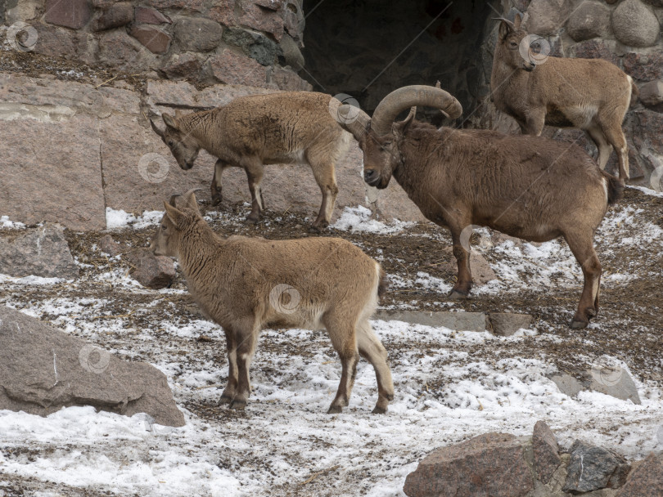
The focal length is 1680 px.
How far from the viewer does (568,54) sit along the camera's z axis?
74.4 feet

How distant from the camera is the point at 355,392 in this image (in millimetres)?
12008

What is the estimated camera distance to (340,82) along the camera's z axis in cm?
2912

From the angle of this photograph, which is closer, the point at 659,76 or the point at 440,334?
the point at 440,334

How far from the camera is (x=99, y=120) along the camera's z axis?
65.4 ft

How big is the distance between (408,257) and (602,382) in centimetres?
551

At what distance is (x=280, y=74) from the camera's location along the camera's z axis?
22.7 meters

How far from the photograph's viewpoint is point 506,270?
18.3 m

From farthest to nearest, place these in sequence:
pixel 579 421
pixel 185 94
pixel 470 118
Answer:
1. pixel 470 118
2. pixel 185 94
3. pixel 579 421

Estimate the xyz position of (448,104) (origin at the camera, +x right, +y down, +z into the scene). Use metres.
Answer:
(1.09, -1.35, 15.72)

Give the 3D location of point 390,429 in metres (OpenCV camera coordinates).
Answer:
(0.36, 1.11, 10.32)

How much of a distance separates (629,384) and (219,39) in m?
10.8

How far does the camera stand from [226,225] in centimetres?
1828

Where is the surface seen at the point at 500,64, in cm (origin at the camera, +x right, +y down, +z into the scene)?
(190, -207, 1891)

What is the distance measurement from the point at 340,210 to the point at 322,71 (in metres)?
9.45

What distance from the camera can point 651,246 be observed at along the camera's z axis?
18.8 metres

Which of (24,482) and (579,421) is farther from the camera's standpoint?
(579,421)

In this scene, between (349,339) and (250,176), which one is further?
(250,176)

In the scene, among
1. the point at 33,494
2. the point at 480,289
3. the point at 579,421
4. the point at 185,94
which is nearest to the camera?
the point at 33,494

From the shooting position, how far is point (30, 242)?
16109 millimetres

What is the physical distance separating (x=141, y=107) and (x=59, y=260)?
4.87m

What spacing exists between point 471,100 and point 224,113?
7.91m

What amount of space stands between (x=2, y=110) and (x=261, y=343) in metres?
6.66
